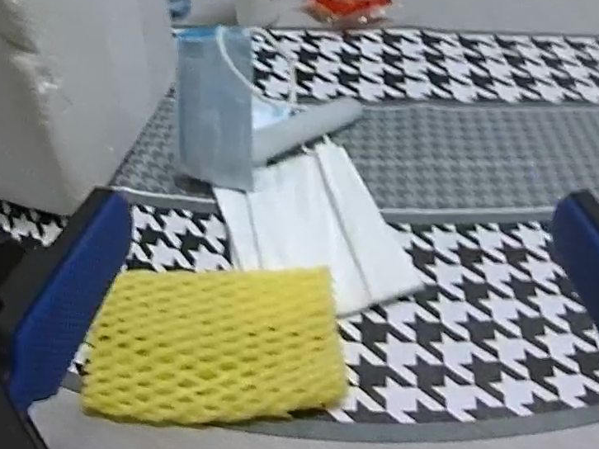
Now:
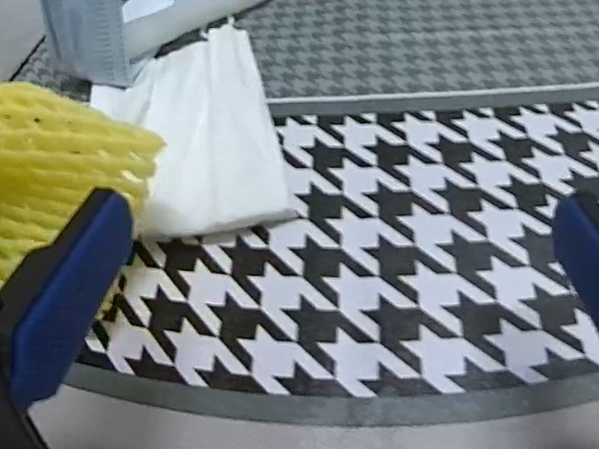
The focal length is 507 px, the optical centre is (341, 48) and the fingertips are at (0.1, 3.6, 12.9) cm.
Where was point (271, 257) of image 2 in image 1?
[390, 328]
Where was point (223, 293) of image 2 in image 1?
[357, 355]
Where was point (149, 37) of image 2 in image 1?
[261, 149]
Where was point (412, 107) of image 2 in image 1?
[480, 220]
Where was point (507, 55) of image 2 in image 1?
[547, 180]
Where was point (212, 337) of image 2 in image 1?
[354, 387]
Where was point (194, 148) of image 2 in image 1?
[333, 250]
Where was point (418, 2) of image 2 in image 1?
[477, 133]
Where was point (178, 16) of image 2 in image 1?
[285, 133]
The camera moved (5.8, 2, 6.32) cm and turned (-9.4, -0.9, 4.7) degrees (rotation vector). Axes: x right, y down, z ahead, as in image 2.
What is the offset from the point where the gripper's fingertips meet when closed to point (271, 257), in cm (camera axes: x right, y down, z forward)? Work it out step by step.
In image 1: (390, 328)
Lens distortion: too large to triangulate
Depth ≈ 15.8 cm
Right of the camera ≈ -2.4 cm
Down from the camera ≈ 7.0 cm
From the fingertips = (right, down, depth) - fingertips = (-2.4, 7.0, 15.8) - (0.1, 3.6, 12.9) = (-2.5, 3.4, 2.9) cm
Would the fingertips close on that exact spot? no
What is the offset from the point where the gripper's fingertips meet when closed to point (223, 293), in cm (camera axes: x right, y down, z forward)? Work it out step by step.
In image 1: (357, 355)
Lens distortion: too large to triangulate
Depth ≈ 14.8 cm
Right of the camera ≈ -3.9 cm
Down from the camera ≈ 8.0 cm
From the fingertips = (right, down, depth) - fingertips = (-3.9, 8.0, 14.8) - (0.1, 3.6, 12.9) = (-4.0, 4.4, 1.9) cm
Would the fingertips close on that exact spot? no
